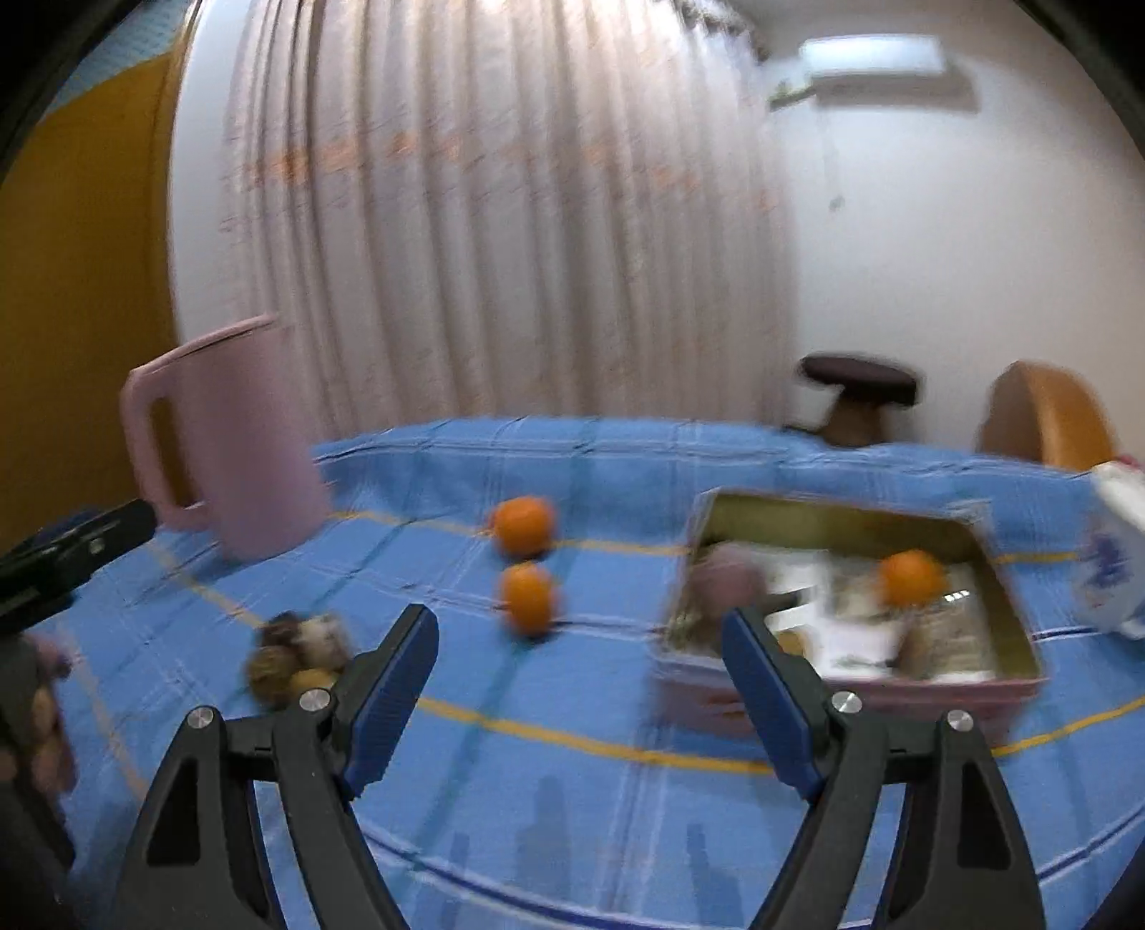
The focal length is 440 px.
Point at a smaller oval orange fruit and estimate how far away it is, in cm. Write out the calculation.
Position in the image: (527, 586)
Edges: (528, 562), (528, 637)
Apparent span = 637 - 562 = 75 px
True span: about 4.1 cm
Distance = focal length * true span / apparent span = 440 * 4.1 / 75 = 24.1 cm
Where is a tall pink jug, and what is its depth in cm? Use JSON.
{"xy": [228, 385], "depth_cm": 27.8}
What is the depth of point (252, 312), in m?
0.669
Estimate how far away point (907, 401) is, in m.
1.456
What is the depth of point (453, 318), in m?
1.039
